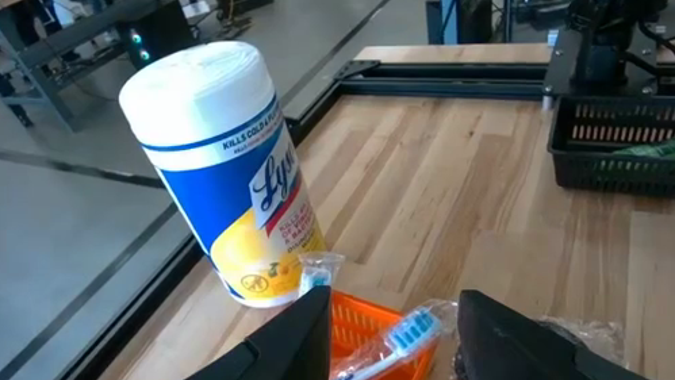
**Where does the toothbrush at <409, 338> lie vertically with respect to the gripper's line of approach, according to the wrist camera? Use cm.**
10.3 cm down

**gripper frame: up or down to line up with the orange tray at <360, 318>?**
Down

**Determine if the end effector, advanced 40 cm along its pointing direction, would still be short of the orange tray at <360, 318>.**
No

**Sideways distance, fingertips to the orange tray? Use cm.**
0.7 cm to the left

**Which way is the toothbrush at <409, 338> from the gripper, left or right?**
Right

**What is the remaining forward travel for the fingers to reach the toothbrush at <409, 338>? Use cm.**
14.8 cm

